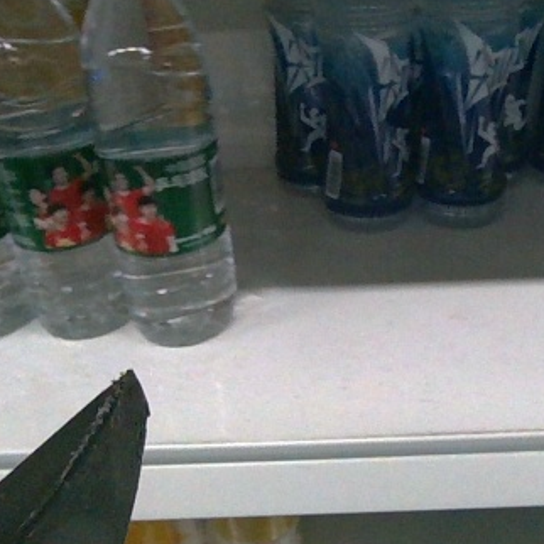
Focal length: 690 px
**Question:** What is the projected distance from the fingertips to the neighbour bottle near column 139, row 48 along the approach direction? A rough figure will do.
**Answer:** 25 cm

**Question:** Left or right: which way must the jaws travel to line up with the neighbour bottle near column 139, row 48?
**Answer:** Left

